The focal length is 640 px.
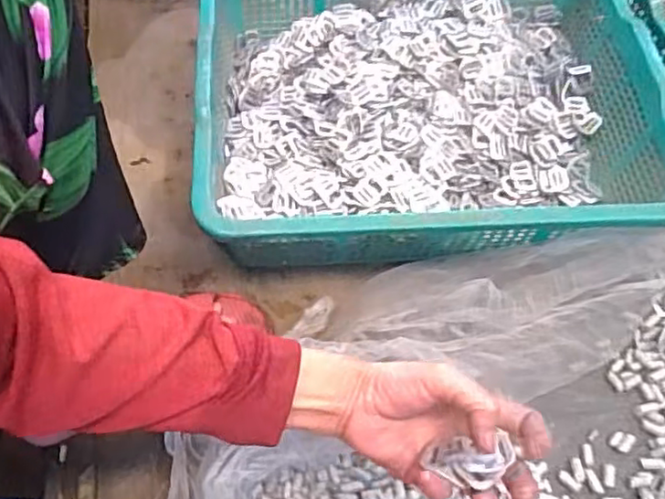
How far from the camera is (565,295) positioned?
619 mm

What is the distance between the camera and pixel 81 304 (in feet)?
1.125

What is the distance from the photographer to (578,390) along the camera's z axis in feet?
2.066

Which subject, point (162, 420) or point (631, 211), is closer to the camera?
point (162, 420)

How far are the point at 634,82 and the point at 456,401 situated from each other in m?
0.504

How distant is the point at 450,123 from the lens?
699mm

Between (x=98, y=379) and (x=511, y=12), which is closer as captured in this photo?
(x=98, y=379)

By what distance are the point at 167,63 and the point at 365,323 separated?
46.4 centimetres

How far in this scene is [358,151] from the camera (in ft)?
2.143

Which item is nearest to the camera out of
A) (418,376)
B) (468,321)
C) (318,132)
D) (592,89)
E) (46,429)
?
(46,429)

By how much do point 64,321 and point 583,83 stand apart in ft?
2.198

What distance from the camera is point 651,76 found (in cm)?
68.5

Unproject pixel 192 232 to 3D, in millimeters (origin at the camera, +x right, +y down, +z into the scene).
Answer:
(-156, -19, 701)

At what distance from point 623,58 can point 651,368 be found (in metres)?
0.340

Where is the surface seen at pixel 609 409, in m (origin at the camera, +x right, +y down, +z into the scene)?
(0.261, 0.151, 0.627)

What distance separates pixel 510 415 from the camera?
0.414 m

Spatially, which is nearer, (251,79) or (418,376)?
(418,376)

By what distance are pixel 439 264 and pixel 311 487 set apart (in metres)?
0.260

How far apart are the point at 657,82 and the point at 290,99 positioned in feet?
1.266

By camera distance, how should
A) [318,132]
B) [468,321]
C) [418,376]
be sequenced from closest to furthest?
1. [418,376]
2. [468,321]
3. [318,132]

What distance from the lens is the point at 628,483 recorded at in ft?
1.963

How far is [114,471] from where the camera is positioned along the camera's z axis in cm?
57.4

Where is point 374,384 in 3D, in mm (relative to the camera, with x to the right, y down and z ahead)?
(25, 83, 402)
